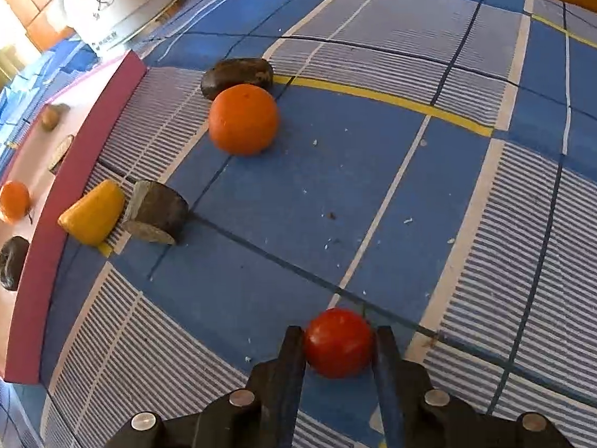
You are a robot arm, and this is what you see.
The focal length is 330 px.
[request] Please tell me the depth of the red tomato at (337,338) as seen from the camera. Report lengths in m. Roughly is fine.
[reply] Approximately 0.11 m
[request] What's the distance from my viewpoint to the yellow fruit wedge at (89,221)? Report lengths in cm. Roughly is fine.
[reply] Approximately 16 cm
